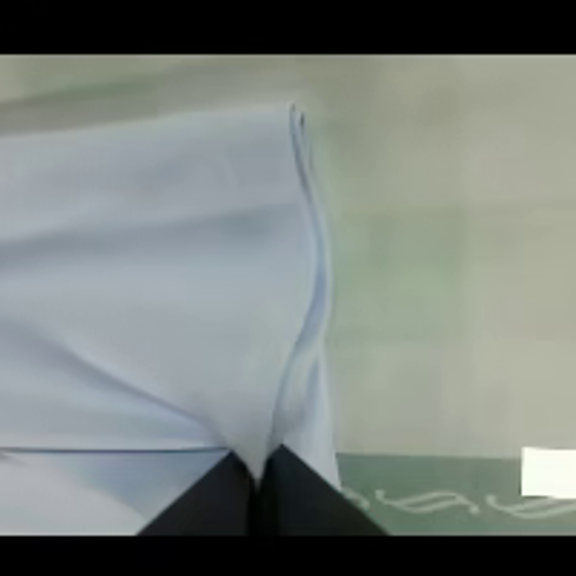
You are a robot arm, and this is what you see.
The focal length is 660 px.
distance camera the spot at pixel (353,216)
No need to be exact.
8 inches.
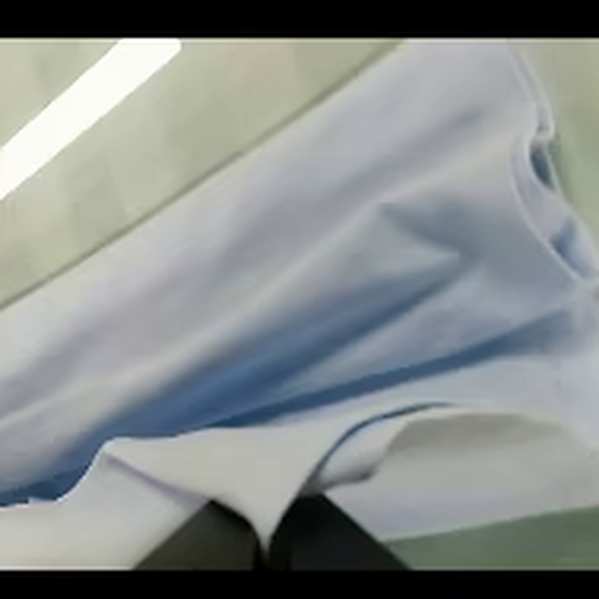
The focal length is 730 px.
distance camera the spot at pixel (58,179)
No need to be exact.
16 inches.
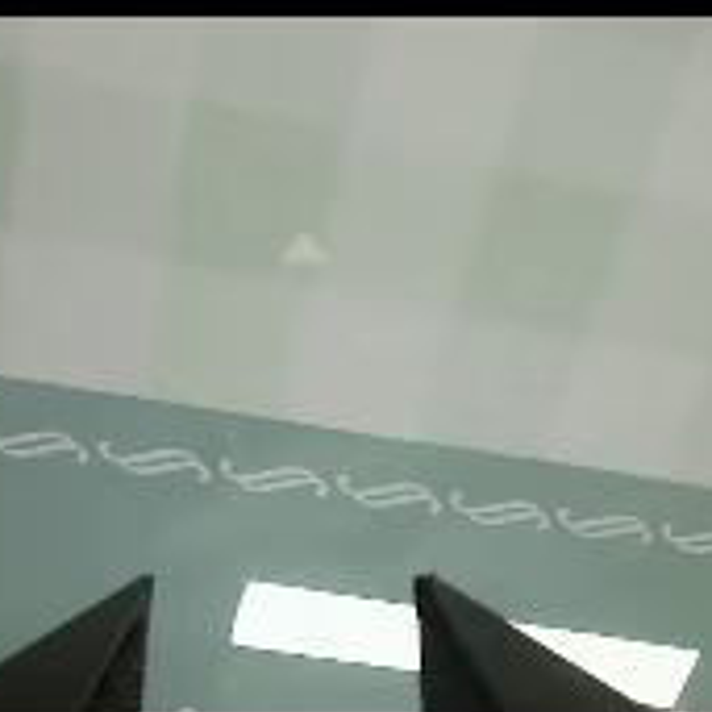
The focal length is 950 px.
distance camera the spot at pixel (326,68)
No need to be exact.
10 inches.
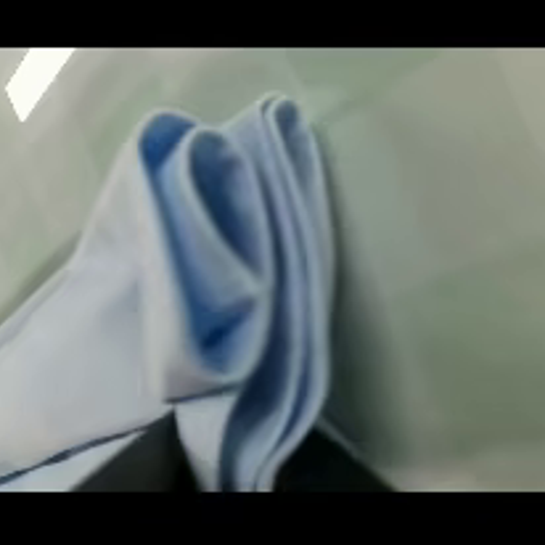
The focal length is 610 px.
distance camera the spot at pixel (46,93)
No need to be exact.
8 inches.
